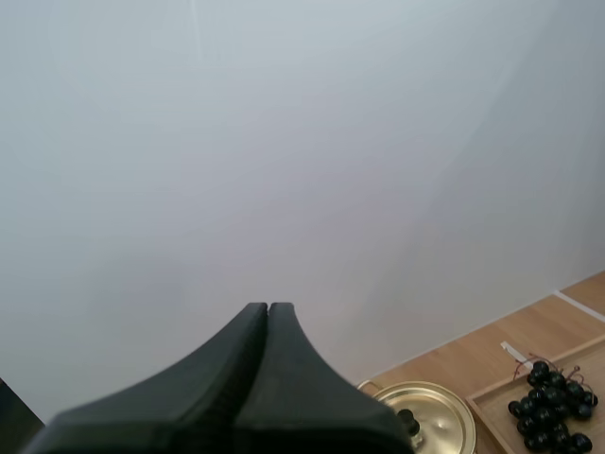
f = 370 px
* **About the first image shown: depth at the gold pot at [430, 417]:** 504 mm
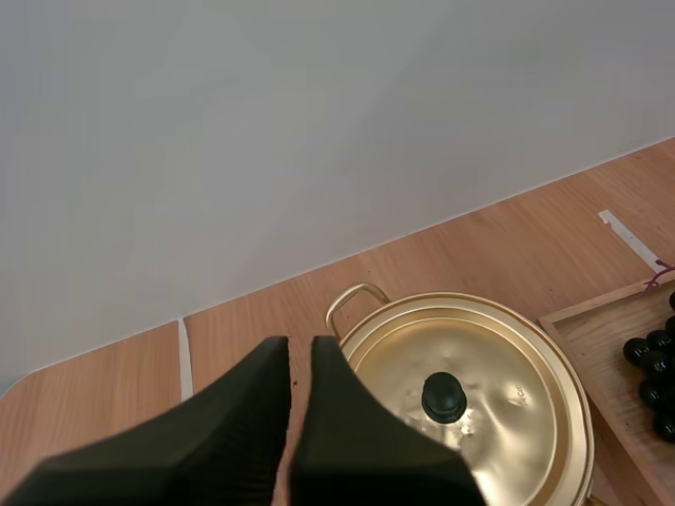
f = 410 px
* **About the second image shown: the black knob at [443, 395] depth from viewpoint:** 240 mm
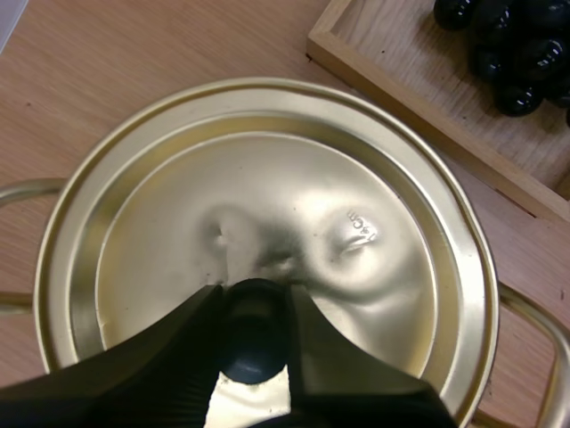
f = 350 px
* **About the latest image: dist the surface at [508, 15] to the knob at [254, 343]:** 162 mm
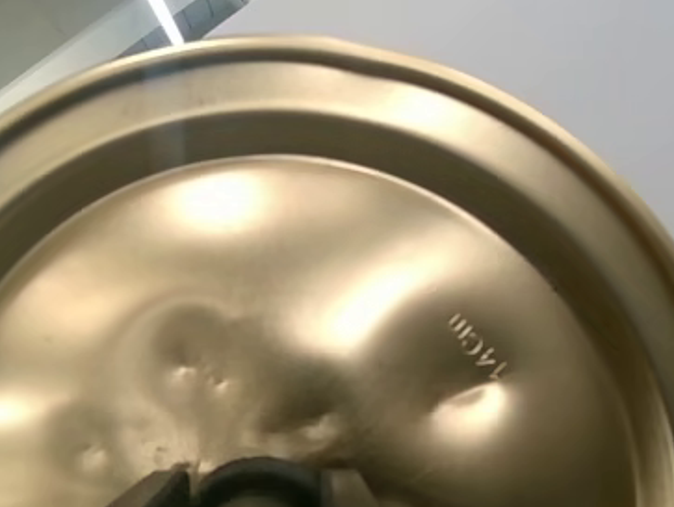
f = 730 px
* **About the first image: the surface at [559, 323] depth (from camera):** 658 mm
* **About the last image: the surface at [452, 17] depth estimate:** 338 mm
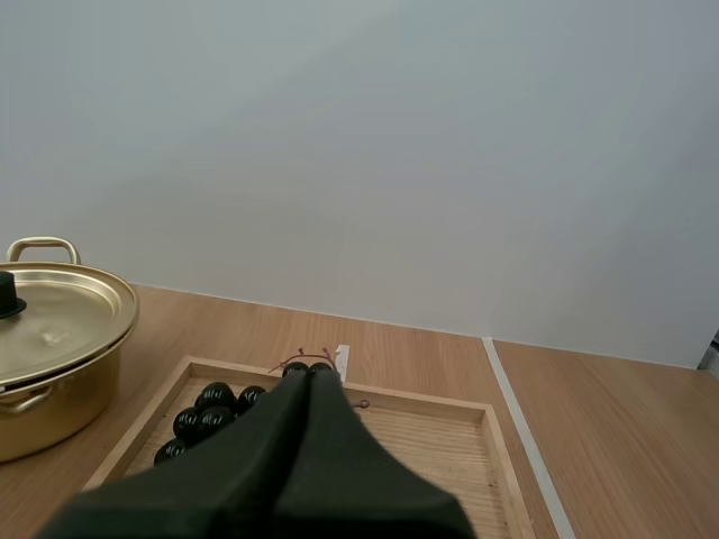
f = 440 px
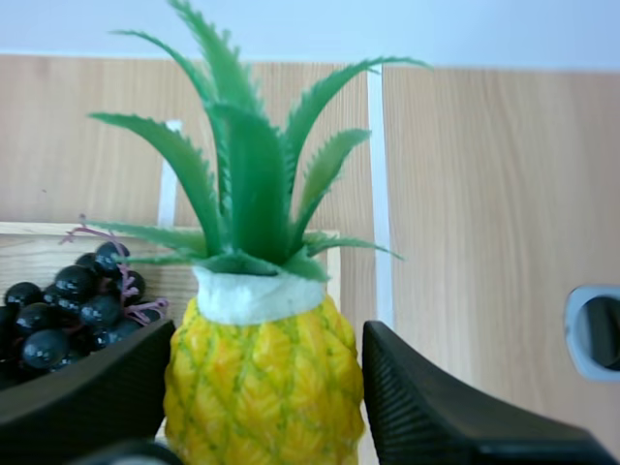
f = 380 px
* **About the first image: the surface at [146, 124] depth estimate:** 486 mm
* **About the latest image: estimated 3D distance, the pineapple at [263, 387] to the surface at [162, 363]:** 39 mm
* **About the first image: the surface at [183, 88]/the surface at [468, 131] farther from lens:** the surface at [468, 131]
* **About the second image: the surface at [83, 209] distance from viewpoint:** 314 mm
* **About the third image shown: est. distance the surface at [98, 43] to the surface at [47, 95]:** 43 mm
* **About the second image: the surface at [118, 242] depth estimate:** 348 mm
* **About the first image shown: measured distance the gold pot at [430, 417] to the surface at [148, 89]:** 578 mm
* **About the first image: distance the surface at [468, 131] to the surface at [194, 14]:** 442 mm
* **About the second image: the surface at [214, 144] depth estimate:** 304 mm
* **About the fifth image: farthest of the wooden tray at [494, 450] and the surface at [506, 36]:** the surface at [506, 36]
